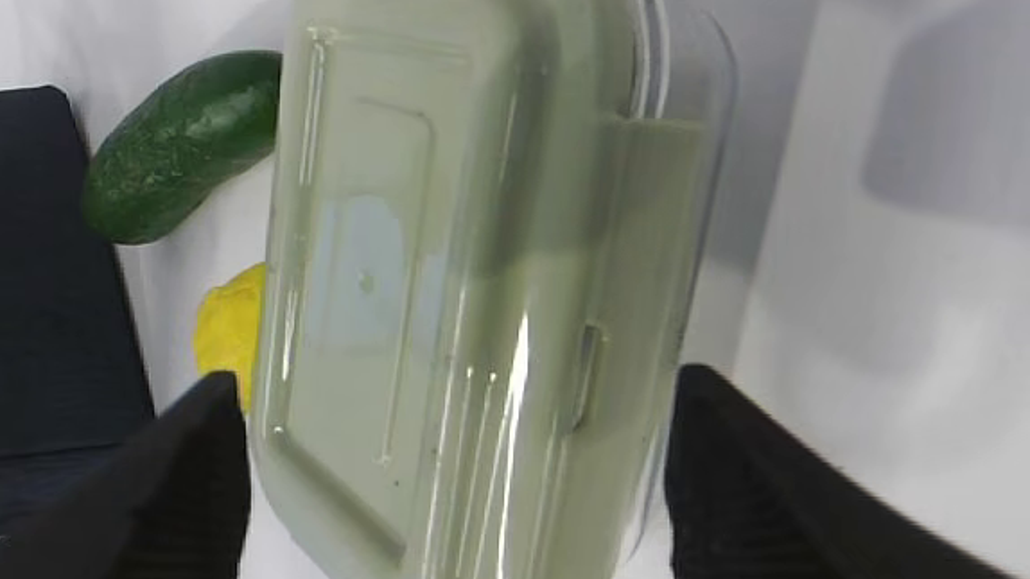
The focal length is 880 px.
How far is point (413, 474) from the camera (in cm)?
16.0
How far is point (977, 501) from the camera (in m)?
0.141
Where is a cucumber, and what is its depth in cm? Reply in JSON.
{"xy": [201, 128], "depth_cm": 29.4}
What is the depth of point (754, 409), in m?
0.103
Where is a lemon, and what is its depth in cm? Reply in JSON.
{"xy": [223, 339], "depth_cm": 26.1}
